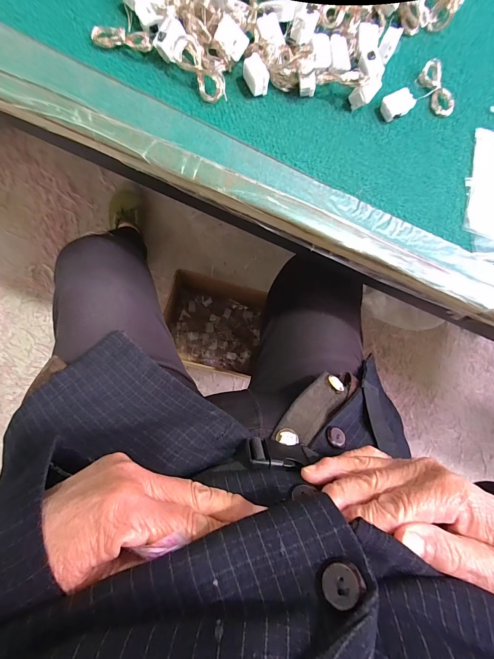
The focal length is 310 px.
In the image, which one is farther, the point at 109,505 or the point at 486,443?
the point at 486,443

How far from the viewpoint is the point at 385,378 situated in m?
0.894

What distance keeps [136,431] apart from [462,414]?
1.002 m

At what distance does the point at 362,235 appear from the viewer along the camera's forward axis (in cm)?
28.8

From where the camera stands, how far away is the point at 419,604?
144 mm

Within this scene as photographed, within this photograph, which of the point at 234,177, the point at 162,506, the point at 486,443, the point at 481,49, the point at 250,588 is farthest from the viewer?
the point at 486,443

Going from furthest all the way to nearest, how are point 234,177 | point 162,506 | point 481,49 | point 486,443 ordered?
point 486,443, point 481,49, point 234,177, point 162,506

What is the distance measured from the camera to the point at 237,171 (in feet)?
0.899

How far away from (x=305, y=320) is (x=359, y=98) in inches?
9.47

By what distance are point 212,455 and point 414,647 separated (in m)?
0.171

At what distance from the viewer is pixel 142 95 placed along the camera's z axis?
0.273 m

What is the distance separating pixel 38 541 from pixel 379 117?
1.380ft

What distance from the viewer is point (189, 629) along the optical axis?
0.395ft

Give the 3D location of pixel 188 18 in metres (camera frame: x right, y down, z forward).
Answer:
(-0.051, -0.268, 0.263)

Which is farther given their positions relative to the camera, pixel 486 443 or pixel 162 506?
pixel 486 443

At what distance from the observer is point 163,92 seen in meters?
0.275

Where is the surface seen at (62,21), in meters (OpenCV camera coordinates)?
(-0.162, -0.269, 0.267)

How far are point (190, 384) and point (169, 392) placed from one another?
11.3 cm

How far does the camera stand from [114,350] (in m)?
0.339

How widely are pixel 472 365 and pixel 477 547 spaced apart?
3.157 ft

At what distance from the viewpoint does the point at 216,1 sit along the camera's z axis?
0.264 meters

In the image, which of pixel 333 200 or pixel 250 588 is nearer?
pixel 250 588

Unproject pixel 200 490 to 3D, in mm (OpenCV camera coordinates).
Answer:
(-30, 102, 193)
